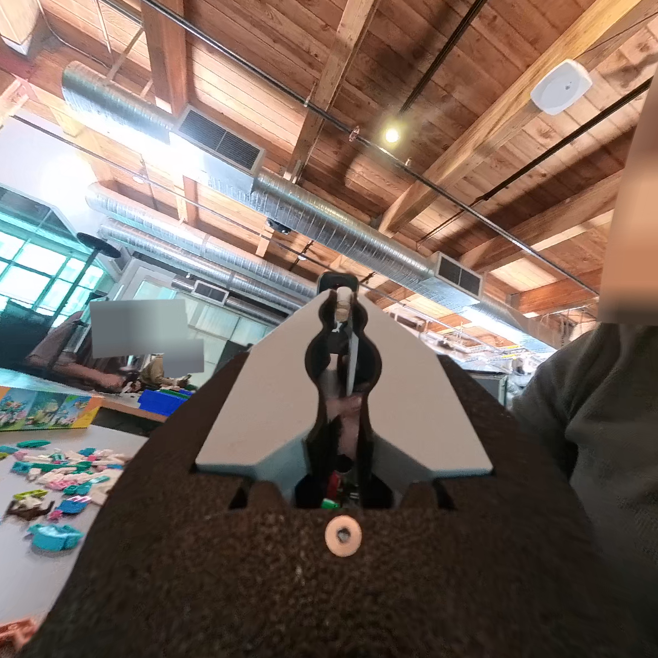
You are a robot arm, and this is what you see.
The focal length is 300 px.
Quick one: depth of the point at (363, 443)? The camera is 7.5 centimeters from the point at (363, 443).
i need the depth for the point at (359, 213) Around 389.9 centimeters.
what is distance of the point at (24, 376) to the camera I'd estimate 57.8 centimeters.
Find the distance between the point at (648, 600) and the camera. Roughly 17.8 centimeters.
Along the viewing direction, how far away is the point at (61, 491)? Roughly 30.6 centimeters from the viewpoint.
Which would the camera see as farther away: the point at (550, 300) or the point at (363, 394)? Looks like the point at (550, 300).
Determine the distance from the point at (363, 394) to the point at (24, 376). Estimated: 67.4 centimeters.
